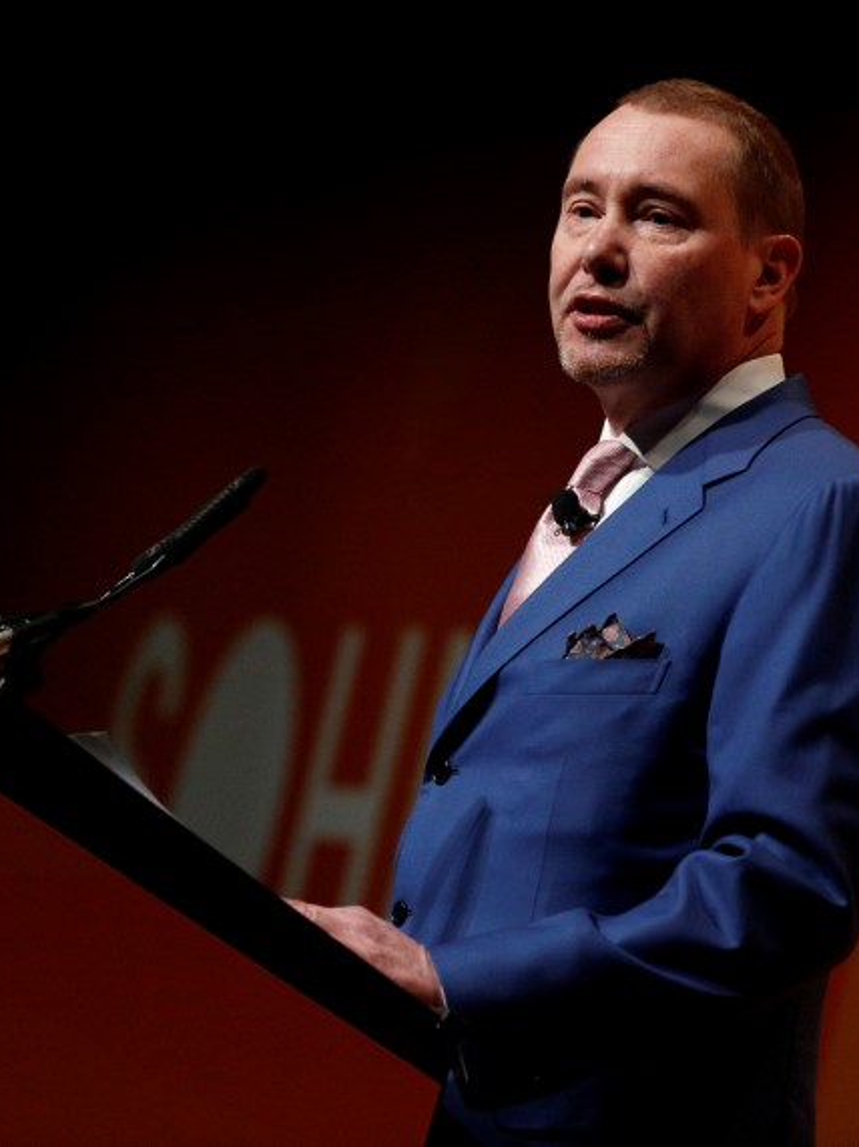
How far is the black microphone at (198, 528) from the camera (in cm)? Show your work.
Edges: (133, 575), (266, 469)
Actual span parallel to the image plane ≈ 11.7 cm
Span in the image = √((266 - 133)² + (575 - 469)²) = 170 px
Focal length ≈ 8380 px
Depth = focal length · actual span / span in the image = 8380 · 11.7 / 170 = 576.7 cm
